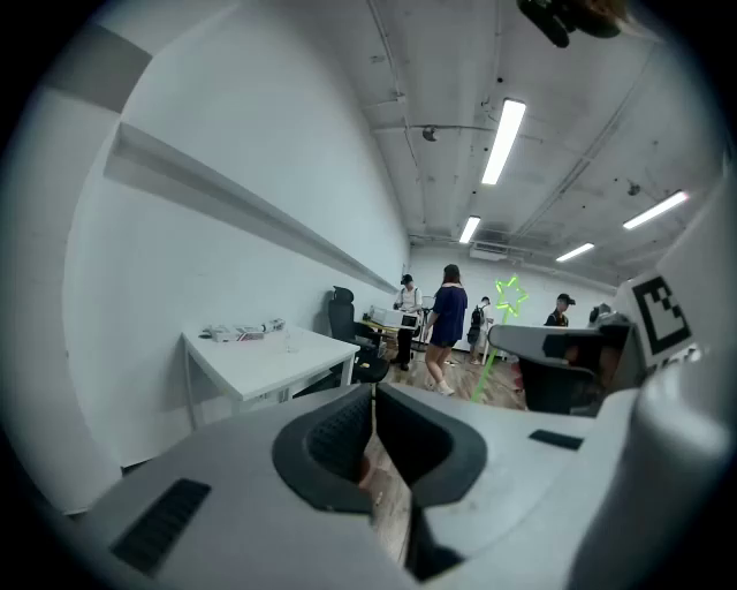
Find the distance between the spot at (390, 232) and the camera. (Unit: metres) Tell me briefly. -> The spot at (390, 232) is at a depth of 3.02 meters.
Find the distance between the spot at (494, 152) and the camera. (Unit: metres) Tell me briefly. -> The spot at (494, 152) is at a depth of 1.35 meters.
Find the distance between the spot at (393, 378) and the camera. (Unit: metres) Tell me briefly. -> The spot at (393, 378) is at a depth of 2.37 meters.
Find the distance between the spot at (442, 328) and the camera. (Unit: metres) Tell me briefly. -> The spot at (442, 328) is at a depth of 1.81 meters.
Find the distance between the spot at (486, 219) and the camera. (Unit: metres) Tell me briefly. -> The spot at (486, 219) is at a depth of 3.38 meters.
